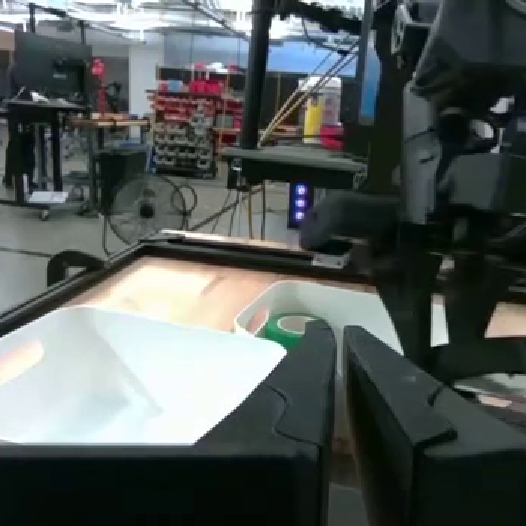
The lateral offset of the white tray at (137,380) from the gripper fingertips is 14 centimeters to the left.
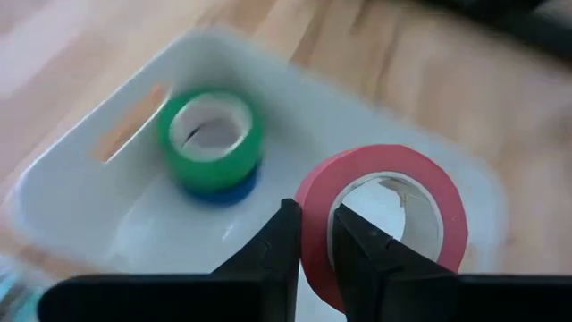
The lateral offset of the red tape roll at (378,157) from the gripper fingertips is 2 centimeters to the right.
